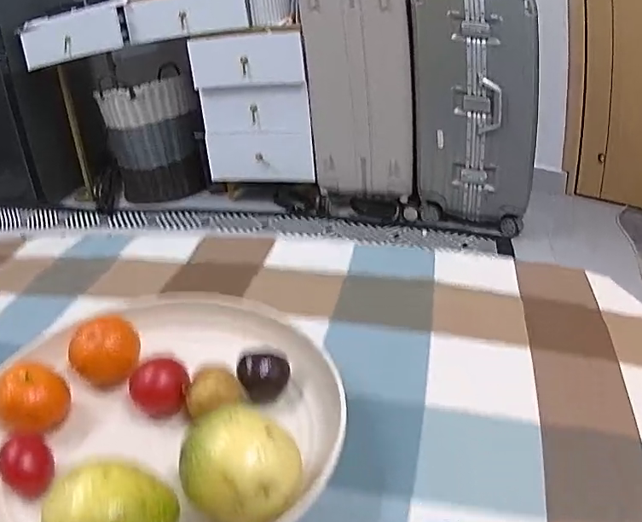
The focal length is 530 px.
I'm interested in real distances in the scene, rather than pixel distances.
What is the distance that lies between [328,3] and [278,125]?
0.461 meters

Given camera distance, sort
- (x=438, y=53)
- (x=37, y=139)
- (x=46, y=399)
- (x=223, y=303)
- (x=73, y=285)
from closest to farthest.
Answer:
(x=46, y=399)
(x=223, y=303)
(x=73, y=285)
(x=438, y=53)
(x=37, y=139)

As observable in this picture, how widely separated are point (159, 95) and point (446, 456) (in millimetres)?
1792

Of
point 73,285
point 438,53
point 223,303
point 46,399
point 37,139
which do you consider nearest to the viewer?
point 46,399

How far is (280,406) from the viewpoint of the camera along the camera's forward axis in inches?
11.08

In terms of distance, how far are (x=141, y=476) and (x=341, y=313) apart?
20.9cm

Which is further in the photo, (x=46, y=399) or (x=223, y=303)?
(x=223, y=303)

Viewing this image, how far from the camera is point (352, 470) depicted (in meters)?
0.247

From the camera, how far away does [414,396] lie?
295 millimetres

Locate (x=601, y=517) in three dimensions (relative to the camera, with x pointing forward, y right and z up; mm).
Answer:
(215, 150, -114)

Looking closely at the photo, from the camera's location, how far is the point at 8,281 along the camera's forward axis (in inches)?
17.43

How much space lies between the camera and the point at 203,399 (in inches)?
10.14

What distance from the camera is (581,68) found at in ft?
5.907

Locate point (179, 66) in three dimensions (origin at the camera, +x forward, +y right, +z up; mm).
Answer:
(1859, -490, 764)

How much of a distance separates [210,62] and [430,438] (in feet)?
5.313

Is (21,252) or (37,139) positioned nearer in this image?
(21,252)

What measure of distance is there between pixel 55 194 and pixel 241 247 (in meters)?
1.878

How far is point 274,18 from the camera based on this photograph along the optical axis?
1531 millimetres

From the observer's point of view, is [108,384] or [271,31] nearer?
[108,384]

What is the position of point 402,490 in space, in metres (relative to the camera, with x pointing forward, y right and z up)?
(0.236, 0.043, -0.108)

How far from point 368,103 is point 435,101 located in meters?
0.205

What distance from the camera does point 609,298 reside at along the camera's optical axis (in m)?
0.395

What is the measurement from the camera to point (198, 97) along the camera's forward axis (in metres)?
1.876
